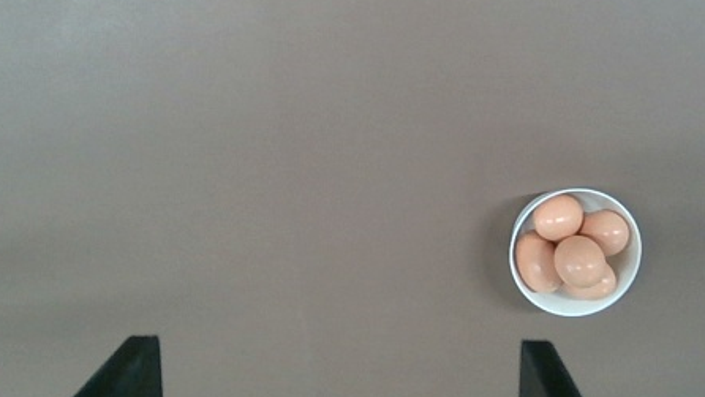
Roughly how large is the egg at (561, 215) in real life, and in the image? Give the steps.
Physical span ≈ 4.5 cm
Edge pixels: (536, 228), (580, 206)
Span in pixels = √((580 − 536)² + (228 − 206)²) = 49 px
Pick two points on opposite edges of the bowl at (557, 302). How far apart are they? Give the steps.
Physical span ≈ 11.4 cm
Edge pixels: (575, 189), (575, 315)
Span in pixels = 315 − 189 = 126 px
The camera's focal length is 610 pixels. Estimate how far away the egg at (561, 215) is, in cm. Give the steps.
Distance = focal length × physical span / span in pixels = 610 × 4.5 / 49 = 56.0 cm
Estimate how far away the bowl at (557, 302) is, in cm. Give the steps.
Distance = focal length × physical span / span in pixels = 610 × 11.4 / 126 = 55.2 cm
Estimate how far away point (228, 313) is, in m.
0.597
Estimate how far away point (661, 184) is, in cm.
58.0
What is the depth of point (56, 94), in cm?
56.8
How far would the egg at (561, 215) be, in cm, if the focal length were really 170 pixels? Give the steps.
Distance = focal length × physical span / span in pixels = 170 × 4.5 / 49 = 15.6 cm
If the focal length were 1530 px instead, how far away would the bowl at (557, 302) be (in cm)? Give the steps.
Distance = focal length × physical span / span in pixels = 1530 × 11.4 / 126 = 138.4 cm
